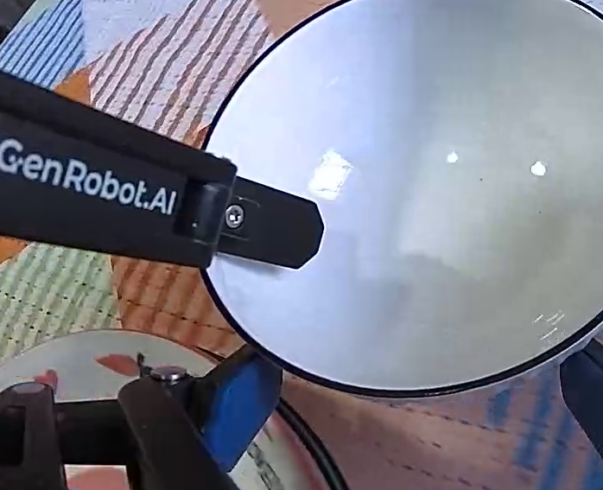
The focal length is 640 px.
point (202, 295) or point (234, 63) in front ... Point (202, 295)
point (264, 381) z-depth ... 0.124 metres
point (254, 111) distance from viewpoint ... 0.156 metres
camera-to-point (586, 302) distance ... 0.118 metres
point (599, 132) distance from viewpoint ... 0.130 metres
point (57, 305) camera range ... 0.308 metres
